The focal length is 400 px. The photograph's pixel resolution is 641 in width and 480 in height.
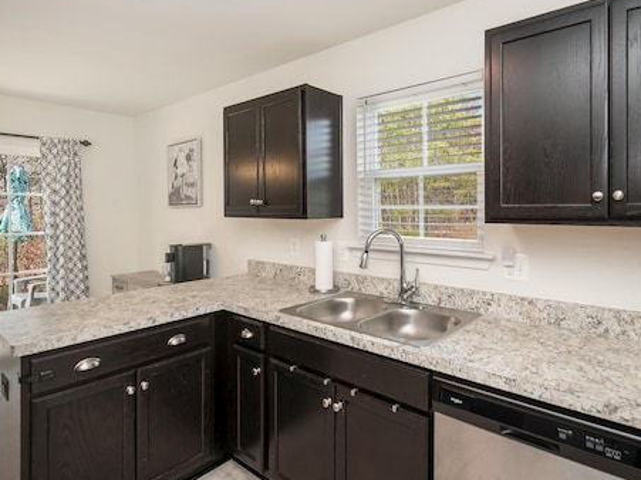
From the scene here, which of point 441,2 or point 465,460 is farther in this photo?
point 441,2

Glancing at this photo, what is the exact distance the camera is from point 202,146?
12.1 ft

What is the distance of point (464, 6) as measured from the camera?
1.92 metres

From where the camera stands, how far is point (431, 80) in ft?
6.76

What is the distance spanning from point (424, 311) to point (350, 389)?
576 millimetres

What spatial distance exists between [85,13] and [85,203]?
2508 mm

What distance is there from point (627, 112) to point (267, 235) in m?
2.41

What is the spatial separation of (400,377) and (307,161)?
4.40 feet

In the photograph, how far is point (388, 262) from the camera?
2298 millimetres

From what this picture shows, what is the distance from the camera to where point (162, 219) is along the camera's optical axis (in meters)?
4.30

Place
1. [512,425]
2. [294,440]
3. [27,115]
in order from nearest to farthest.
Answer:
[512,425] < [294,440] < [27,115]

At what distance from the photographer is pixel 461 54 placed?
6.35 feet

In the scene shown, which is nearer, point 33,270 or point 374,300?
point 374,300

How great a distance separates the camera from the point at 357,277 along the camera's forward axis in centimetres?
241

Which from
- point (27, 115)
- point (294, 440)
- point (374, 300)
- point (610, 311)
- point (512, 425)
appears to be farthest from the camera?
point (27, 115)

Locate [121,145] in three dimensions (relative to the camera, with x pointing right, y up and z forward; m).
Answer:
(-2.06, 1.00, 4.58)

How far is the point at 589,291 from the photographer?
5.03ft

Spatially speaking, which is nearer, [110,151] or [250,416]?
[250,416]

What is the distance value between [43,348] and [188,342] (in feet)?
1.94

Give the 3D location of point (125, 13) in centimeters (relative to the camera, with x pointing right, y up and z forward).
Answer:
(-100, 119, 227)

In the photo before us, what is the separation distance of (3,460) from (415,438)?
1.77 meters

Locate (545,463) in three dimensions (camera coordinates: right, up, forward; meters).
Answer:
(0.64, -0.64, 1.07)

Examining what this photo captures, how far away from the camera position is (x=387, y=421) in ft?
4.88
